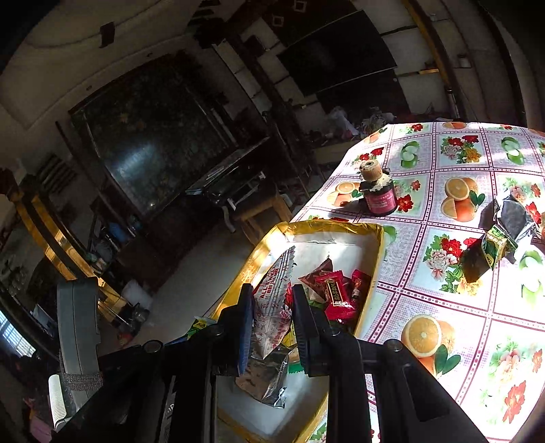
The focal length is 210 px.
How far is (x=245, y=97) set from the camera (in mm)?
2655

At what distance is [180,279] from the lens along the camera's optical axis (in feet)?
7.778

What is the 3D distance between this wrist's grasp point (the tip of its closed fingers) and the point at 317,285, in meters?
0.136

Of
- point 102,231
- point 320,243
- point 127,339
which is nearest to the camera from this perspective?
point 320,243

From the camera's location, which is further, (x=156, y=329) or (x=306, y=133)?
(x=306, y=133)

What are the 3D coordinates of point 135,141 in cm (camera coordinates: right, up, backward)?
(-189.3, 132.6, -231.2)

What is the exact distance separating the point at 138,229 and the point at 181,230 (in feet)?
2.051

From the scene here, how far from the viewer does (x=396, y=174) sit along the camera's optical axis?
0.356 m

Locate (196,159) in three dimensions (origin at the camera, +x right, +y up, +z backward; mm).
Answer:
(-1105, 1150, -2916)

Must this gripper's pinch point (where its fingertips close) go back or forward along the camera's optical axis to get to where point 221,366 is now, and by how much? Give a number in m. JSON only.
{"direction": "back", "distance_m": 0.062}

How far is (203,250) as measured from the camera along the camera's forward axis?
2.618 m

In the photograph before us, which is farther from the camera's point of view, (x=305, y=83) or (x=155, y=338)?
(x=305, y=83)

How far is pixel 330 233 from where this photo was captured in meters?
0.320

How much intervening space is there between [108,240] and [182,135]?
1852 mm

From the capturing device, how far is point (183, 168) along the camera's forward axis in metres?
2.814

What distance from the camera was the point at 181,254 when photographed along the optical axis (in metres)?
2.793

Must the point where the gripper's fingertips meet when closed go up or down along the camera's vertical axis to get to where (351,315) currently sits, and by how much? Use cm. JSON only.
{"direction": "down", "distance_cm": 4.5}

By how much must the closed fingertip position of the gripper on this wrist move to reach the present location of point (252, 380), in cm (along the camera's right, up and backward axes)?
(-1.9, -12.0, -5.7)

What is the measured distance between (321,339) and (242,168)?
1726mm

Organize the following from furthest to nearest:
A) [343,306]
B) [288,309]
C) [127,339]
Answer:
[127,339] → [343,306] → [288,309]

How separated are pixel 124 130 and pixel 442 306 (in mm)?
3406

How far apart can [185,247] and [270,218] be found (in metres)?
1.553

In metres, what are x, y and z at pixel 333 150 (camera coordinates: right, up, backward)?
(0.727, 0.949, -2.136)

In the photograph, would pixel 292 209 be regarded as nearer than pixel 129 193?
Yes

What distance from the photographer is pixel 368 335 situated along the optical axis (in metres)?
0.194

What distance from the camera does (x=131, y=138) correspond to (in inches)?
89.16

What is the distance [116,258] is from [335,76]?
349.8cm
